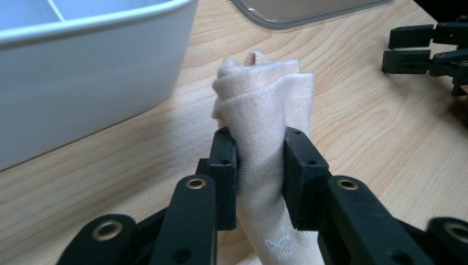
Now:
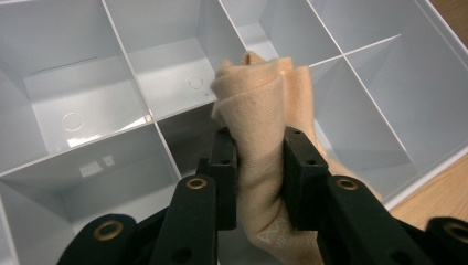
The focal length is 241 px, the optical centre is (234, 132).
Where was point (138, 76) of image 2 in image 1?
out of view
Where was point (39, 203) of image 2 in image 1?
out of view
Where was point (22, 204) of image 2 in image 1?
out of view
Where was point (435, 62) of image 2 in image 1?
out of view
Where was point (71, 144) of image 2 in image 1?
out of view
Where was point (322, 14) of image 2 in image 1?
out of view
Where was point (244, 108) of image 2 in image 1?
moved
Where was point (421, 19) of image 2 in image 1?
out of view
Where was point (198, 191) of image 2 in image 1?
on the gripper
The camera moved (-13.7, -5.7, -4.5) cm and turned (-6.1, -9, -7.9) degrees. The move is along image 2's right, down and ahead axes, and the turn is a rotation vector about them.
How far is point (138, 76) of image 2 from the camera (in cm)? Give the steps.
In image 1: out of view, so can't triangulate
Depth: about 17.2 cm
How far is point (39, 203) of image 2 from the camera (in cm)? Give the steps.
In image 1: out of view, so can't triangulate
Depth: about 10.9 cm
